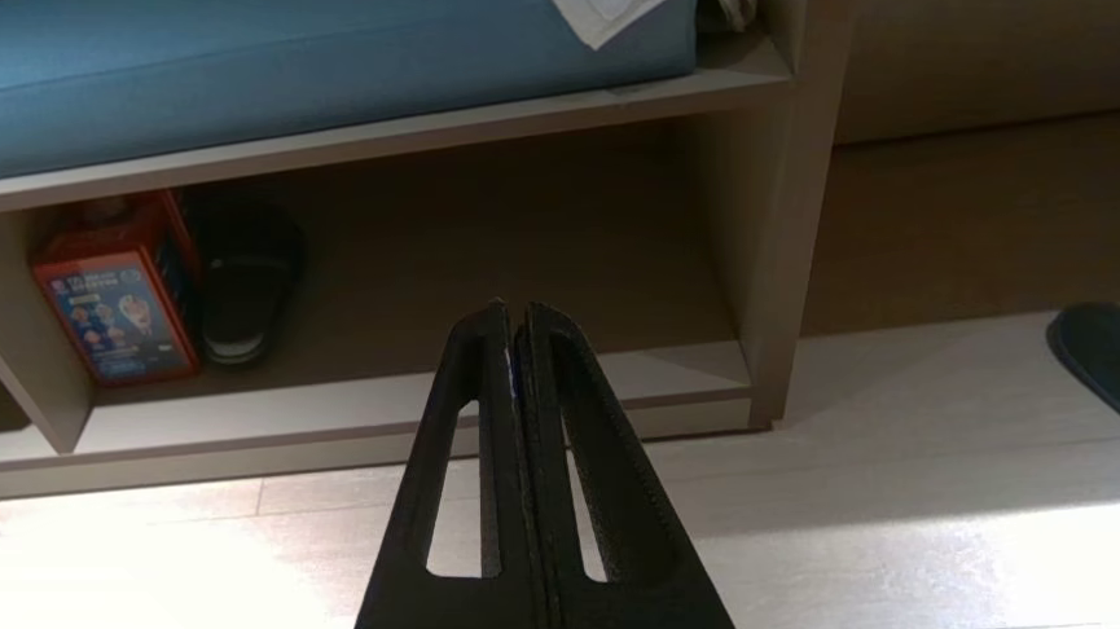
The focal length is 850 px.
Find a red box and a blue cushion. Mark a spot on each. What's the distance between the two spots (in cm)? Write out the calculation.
Red box: at (117, 267), depth ≈ 94.4 cm
Blue cushion: at (359, 18), depth ≈ 67.7 cm
Offset in the image plane ≈ 34.1 cm
Depth offset = 94.4 - 67.7 = 26.7 cm
Distance = √(offset in the image plane² + depth offset²) = √(34.1² + 26.7²) = 43.3 cm
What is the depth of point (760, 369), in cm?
87.2
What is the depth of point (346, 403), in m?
0.98
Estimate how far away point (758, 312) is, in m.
0.84
